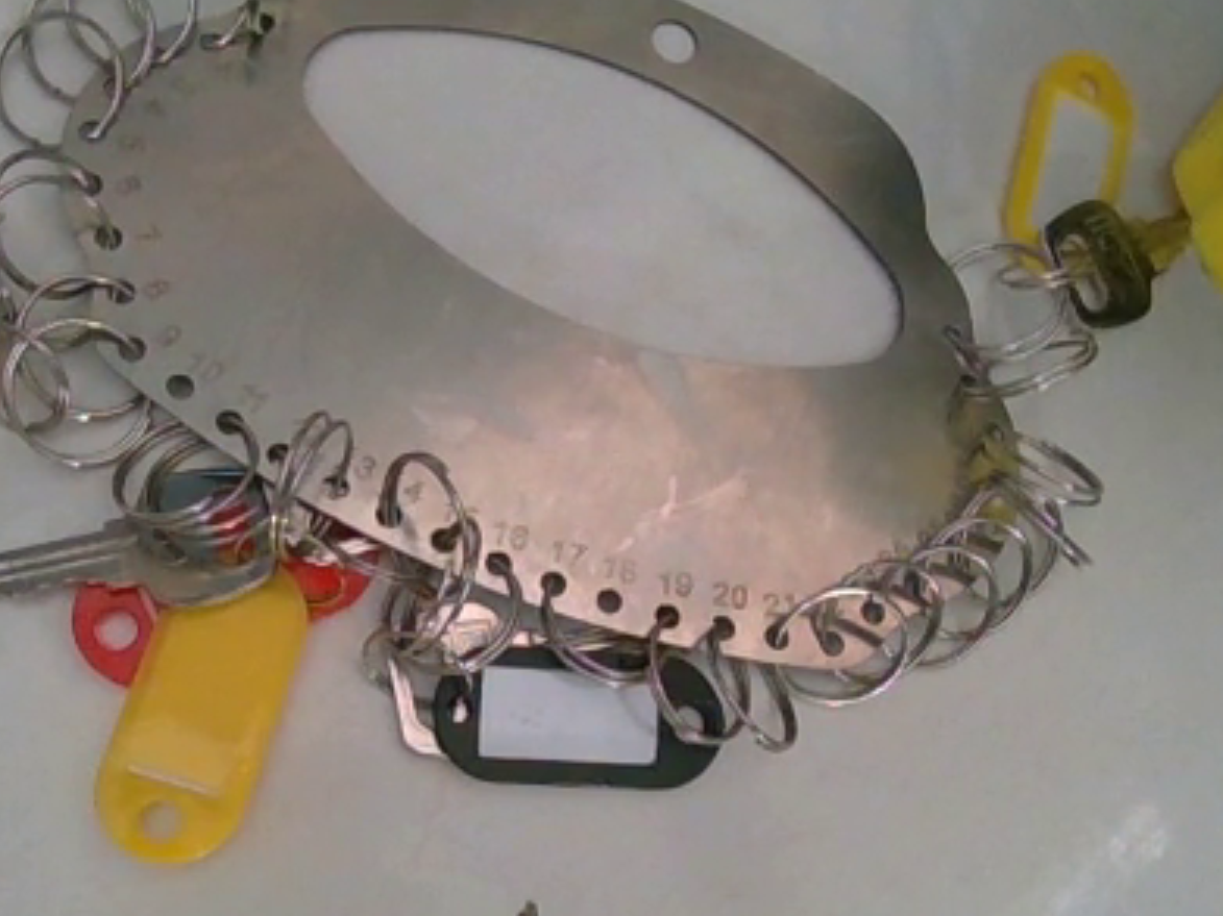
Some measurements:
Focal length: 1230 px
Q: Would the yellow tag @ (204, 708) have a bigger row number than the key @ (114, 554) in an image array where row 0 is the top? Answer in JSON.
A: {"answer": "yes"}
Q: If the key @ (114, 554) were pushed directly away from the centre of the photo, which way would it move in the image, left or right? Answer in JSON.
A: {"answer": "left"}
